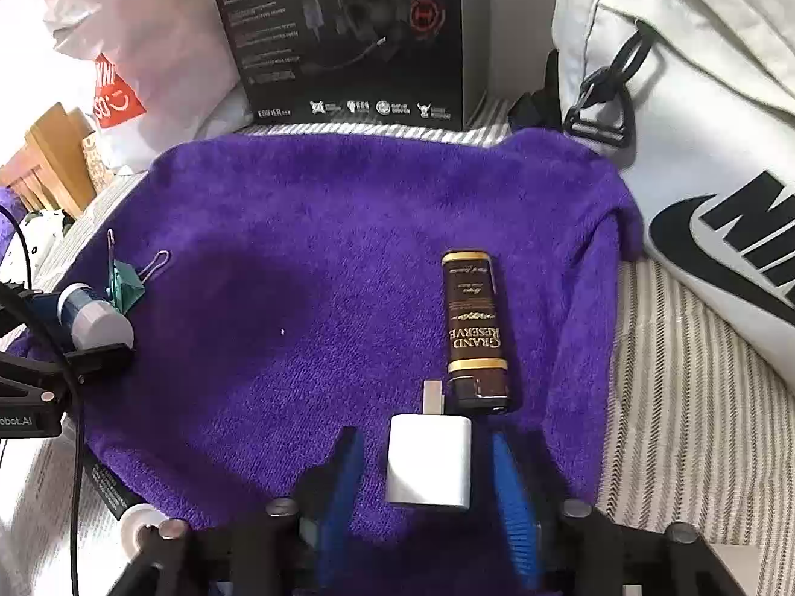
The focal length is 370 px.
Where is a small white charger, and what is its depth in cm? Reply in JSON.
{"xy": [428, 453], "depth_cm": 10.6}
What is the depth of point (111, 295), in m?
0.174
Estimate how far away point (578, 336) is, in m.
0.131
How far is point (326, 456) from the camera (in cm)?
13.5
